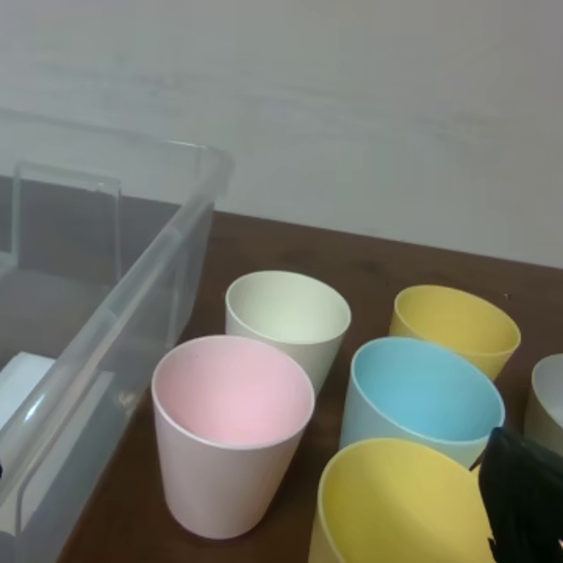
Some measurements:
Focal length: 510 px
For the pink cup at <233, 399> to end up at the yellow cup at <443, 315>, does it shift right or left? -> Right
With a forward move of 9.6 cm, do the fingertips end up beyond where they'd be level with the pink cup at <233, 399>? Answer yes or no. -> No
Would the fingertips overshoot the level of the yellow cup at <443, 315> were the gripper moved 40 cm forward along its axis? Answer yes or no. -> Yes
